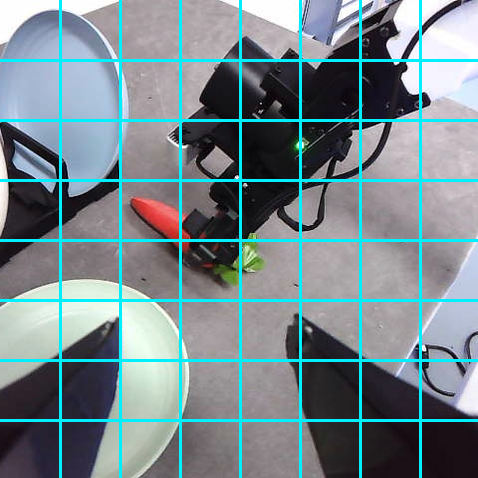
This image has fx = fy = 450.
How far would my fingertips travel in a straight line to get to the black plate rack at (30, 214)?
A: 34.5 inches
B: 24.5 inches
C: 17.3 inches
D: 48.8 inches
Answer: C
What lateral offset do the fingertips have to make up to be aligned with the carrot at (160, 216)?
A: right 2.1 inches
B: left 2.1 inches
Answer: B
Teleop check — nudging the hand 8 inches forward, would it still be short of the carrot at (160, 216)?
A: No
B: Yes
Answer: B
